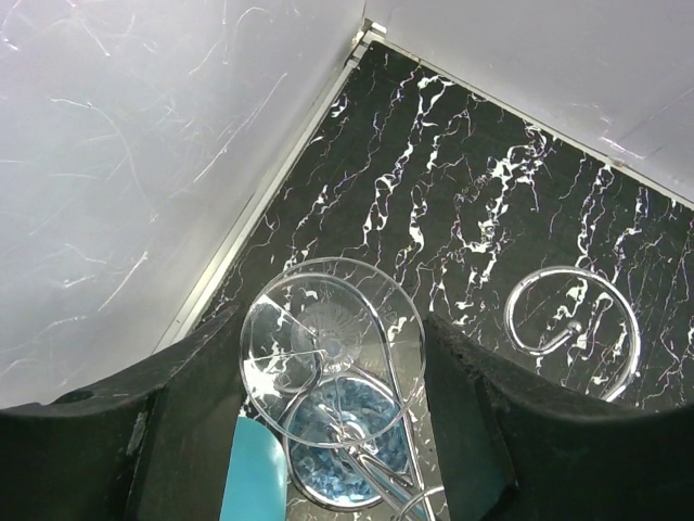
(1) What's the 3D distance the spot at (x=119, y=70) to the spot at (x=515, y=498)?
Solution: About 0.249 metres
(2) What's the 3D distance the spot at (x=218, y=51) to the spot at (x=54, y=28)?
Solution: About 0.137 metres
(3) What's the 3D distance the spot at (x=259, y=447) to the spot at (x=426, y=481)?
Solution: About 0.279 metres
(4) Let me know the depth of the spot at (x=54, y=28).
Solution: About 0.174 metres
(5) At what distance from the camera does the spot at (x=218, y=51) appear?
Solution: About 0.296 metres
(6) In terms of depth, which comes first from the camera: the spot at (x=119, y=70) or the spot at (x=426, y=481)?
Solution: The spot at (x=119, y=70)
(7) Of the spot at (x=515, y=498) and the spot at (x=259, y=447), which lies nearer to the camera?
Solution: The spot at (x=515, y=498)
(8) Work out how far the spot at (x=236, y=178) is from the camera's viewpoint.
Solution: About 0.463 metres
